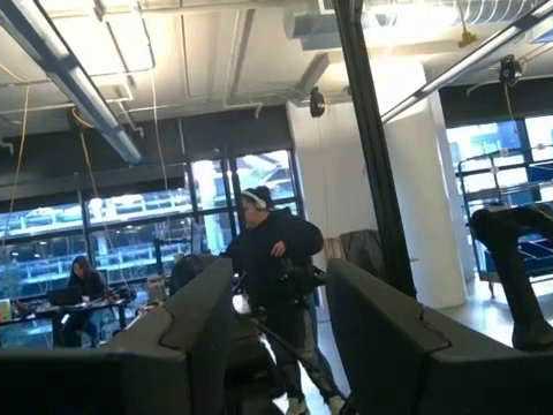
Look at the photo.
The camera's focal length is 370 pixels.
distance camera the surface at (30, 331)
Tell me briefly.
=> It's 3.58 m away.
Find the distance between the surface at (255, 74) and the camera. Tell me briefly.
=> I'd estimate 3.97 m.
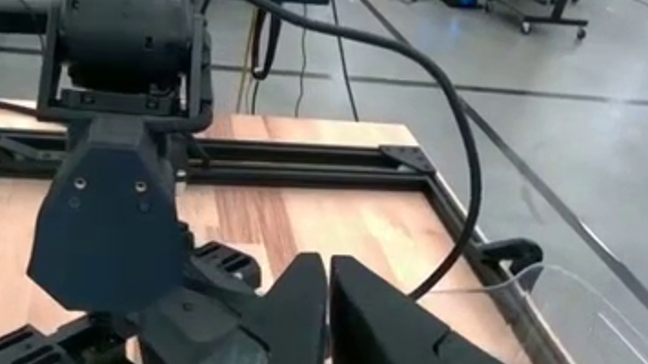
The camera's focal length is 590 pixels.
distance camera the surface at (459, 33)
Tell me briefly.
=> It's 4.50 m away.
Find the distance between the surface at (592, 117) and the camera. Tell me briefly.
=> I'd estimate 3.62 m.
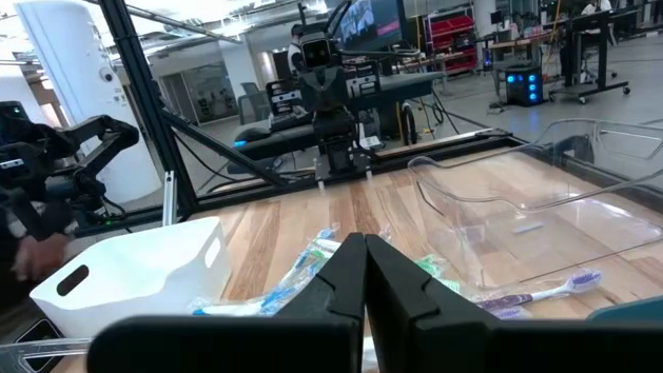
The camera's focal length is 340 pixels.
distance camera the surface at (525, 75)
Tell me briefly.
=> It's 4.53 m away.
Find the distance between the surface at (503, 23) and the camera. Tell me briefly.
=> I'd estimate 5.06 m.
